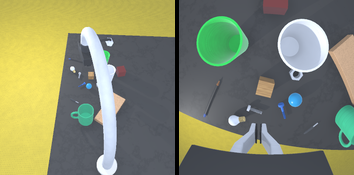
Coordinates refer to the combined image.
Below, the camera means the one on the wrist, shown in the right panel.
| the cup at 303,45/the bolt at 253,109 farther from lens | the bolt |
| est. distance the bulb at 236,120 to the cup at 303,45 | 9 inches |
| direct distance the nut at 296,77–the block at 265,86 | 3 inches |
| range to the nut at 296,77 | 10 inches |
